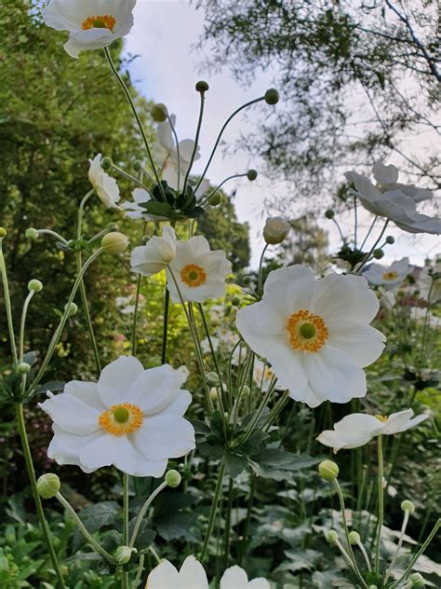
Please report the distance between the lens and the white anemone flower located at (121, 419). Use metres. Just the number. 0.371
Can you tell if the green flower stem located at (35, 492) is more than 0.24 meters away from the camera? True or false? True
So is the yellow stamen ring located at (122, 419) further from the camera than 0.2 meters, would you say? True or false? True
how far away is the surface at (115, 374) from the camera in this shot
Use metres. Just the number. 0.376
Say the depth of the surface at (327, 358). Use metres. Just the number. 0.391
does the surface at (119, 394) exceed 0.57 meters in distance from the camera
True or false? False
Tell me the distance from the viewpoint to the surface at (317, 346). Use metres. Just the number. 0.391
